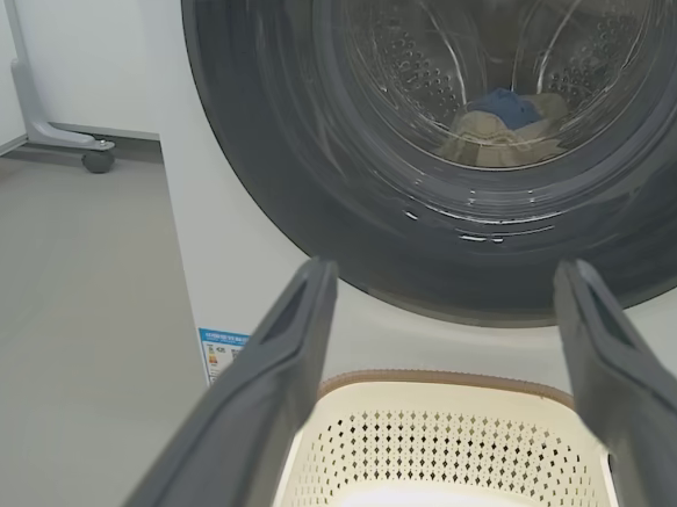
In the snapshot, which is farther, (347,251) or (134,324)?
(134,324)

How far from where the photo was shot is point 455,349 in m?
0.569

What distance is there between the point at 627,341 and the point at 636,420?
1.4 cm

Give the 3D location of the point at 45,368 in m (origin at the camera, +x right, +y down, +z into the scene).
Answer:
(-0.364, 0.143, 0.807)

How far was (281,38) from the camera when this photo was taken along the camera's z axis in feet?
1.448

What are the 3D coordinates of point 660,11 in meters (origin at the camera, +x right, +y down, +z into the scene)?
(0.240, -0.182, 0.376)

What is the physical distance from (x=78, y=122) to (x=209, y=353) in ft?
2.710

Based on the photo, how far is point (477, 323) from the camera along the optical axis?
1.632 feet

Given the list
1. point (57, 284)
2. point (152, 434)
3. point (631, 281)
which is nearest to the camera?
point (631, 281)

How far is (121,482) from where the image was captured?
65.5 cm

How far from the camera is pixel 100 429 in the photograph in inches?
28.26

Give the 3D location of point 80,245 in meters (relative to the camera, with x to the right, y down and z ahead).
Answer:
(-0.430, -0.017, 1.054)

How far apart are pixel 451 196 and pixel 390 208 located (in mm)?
57

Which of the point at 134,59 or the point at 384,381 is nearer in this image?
the point at 384,381

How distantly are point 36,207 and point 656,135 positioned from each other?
1122 mm

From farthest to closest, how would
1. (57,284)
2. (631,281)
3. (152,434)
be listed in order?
(57,284), (152,434), (631,281)

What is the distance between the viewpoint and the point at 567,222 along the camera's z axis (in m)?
0.452

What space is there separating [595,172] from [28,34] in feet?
3.800

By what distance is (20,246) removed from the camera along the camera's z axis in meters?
1.057

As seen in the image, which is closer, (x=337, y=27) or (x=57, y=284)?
(x=337, y=27)

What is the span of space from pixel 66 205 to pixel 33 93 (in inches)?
10.58

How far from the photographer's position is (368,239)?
0.491 m

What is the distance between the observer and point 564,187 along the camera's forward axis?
0.466m
